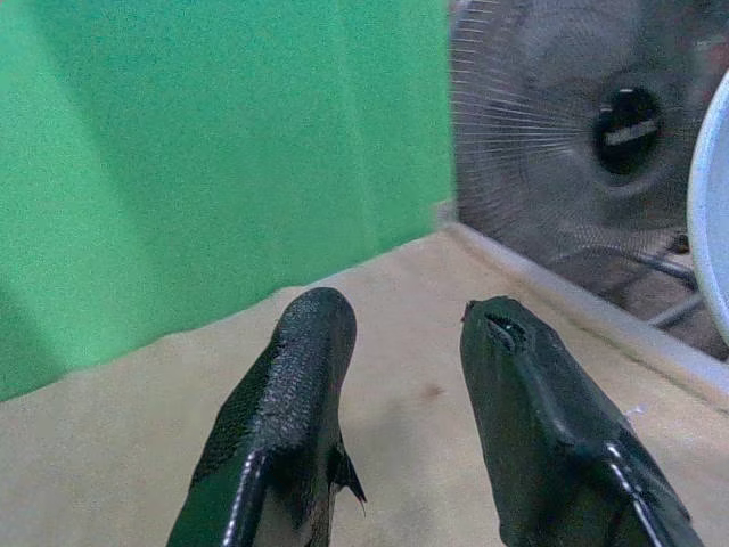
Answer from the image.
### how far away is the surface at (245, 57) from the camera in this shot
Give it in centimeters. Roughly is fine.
31 cm

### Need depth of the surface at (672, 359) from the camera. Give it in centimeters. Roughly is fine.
26 cm

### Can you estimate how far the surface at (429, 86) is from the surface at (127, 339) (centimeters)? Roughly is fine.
30 cm

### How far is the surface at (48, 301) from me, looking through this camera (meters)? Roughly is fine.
0.31 m

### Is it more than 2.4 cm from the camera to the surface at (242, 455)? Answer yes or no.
yes

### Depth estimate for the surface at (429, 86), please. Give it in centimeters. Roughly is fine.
37 cm

